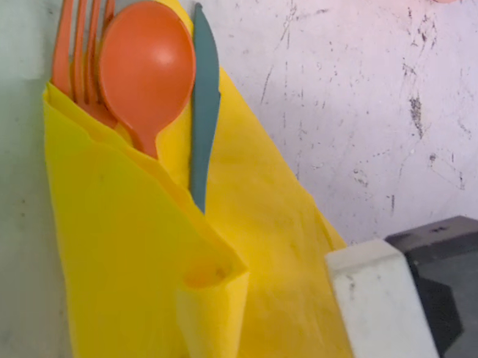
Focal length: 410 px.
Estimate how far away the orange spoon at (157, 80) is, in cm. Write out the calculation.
Actual size ~ 3.7 cm
Opposite edges: (99, 64), (191, 90)
Size in the image = sqrt((191 - 99)**2 + (90 - 64)**2) = 96 px
Depth = focal length * actual size / size in the image = 410 * 3.7 / 96 = 15.8 cm
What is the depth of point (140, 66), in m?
0.156
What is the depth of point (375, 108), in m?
0.260
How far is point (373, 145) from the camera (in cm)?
25.4
